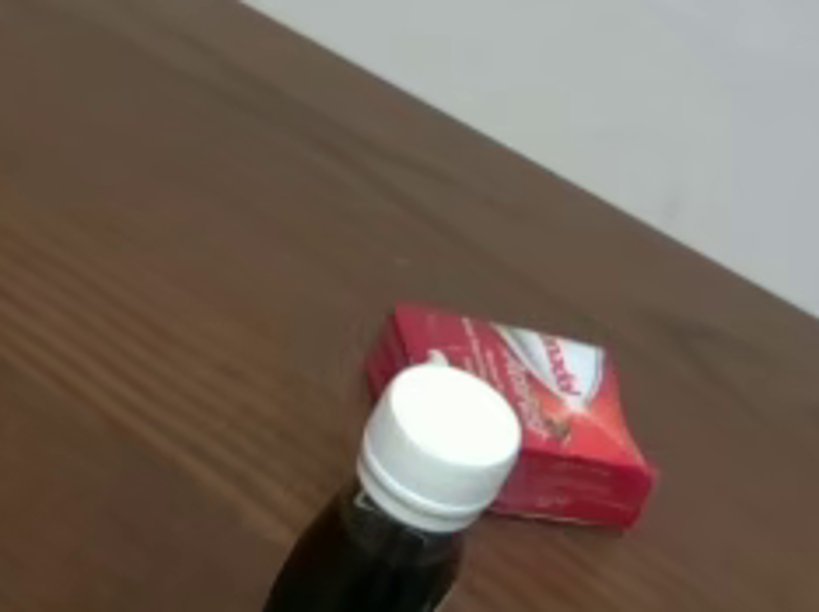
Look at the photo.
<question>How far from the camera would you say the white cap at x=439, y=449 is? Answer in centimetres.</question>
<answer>It's 21.7 cm away.</answer>
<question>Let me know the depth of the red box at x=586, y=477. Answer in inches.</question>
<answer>Approximately 14.8 in.</answer>
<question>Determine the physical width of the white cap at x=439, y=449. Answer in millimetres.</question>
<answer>Looks like 29 mm.</answer>
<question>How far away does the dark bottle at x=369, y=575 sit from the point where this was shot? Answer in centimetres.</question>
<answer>About 22.9 cm from the camera.</answer>
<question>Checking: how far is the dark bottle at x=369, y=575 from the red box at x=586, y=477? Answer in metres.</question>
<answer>Close to 0.162 m.</answer>
